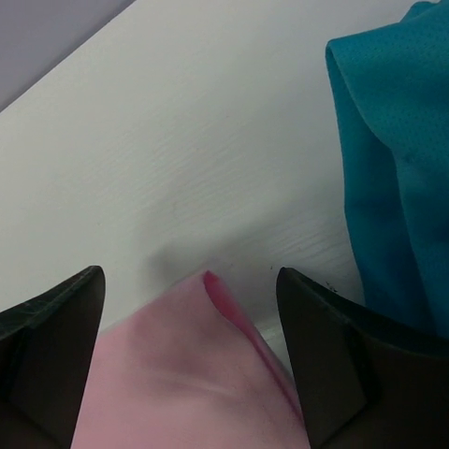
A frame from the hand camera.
I need to know whether the pink cloth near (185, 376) is less than 4 inches from the hand's fingertips. Yes or no? Yes
